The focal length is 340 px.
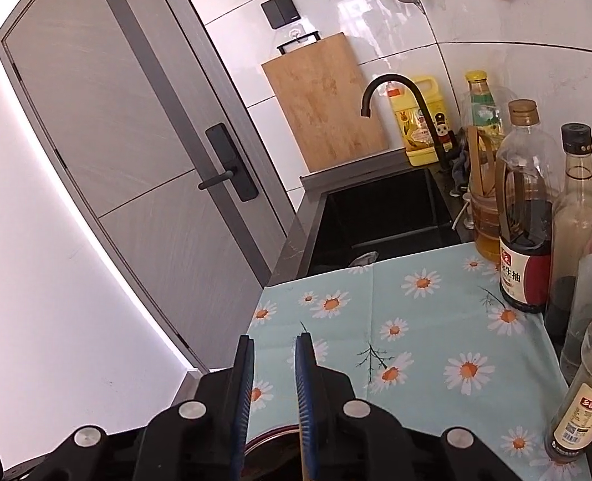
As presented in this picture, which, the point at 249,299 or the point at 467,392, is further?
the point at 249,299

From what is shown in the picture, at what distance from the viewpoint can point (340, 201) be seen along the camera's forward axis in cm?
99.6

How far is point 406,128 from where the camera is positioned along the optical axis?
87.2cm

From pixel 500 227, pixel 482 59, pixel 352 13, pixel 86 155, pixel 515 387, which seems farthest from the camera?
pixel 86 155

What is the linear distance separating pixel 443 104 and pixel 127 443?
37.86 inches

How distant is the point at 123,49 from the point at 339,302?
107.8 centimetres

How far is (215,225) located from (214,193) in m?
0.136

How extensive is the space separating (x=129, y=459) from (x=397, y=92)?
0.954 m

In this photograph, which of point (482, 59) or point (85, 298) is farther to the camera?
point (85, 298)

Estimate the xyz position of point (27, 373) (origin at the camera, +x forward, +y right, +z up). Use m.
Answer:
(0.943, -1.039, -0.504)

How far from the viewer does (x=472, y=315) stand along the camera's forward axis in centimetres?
41.3

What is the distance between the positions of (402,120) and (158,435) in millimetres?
941

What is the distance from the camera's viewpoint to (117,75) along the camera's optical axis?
3.241ft

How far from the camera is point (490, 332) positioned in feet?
1.226

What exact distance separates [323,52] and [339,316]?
707mm

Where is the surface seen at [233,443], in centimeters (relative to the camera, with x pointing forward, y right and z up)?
(6.9, -1.4, -4.8)

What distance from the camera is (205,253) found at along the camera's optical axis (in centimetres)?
134.4

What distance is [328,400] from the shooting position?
0.267ft

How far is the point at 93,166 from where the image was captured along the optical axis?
1205 millimetres

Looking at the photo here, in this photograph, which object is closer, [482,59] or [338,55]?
[482,59]

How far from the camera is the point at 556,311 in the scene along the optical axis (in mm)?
296

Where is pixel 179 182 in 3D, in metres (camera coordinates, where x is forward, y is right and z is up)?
(1.189, -0.425, 0.217)

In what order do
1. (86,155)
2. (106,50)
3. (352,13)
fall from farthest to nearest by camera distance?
1. (86,155)
2. (106,50)
3. (352,13)
